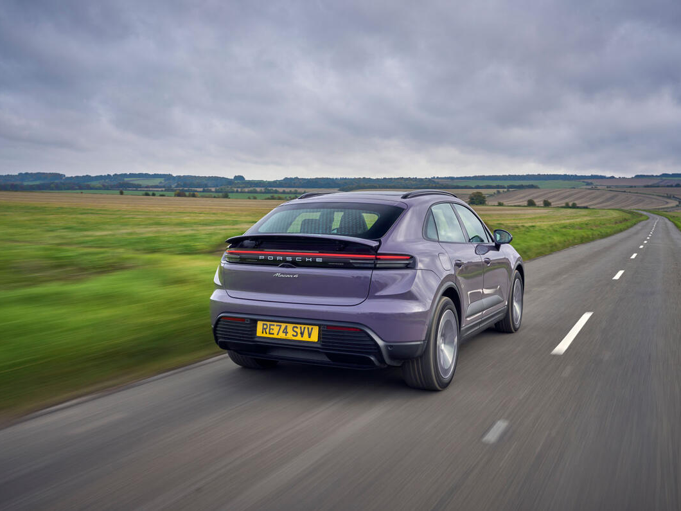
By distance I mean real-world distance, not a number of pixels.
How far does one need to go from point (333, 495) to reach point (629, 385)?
3.09m

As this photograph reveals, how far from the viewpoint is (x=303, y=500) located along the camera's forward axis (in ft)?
8.69

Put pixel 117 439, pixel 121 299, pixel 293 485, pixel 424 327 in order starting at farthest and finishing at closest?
1. pixel 121 299
2. pixel 424 327
3. pixel 117 439
4. pixel 293 485

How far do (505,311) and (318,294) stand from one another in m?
3.18

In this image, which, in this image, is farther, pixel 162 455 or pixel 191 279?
pixel 191 279

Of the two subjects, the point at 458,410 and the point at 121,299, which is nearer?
the point at 458,410

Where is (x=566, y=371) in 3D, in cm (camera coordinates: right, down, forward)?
(208, 107, 497)

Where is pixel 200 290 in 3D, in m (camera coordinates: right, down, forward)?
(-2.01, 0.50, 7.92)

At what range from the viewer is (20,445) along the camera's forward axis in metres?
3.35

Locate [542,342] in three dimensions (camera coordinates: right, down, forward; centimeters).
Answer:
(232, 100, 622)

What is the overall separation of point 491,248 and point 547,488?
342 centimetres

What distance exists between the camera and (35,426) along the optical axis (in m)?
3.66

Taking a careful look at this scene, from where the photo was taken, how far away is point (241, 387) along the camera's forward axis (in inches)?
176

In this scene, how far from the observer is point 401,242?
412 cm

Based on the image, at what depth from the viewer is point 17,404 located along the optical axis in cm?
408

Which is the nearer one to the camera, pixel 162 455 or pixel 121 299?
pixel 162 455

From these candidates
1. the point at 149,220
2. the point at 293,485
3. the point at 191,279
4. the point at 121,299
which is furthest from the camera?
the point at 149,220

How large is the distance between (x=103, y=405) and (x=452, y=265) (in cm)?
294

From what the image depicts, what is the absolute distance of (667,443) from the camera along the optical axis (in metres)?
3.34

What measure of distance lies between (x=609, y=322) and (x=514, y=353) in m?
2.51

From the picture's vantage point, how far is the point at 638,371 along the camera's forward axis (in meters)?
4.99

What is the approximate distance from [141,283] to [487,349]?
4.89m

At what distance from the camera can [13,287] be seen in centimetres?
747
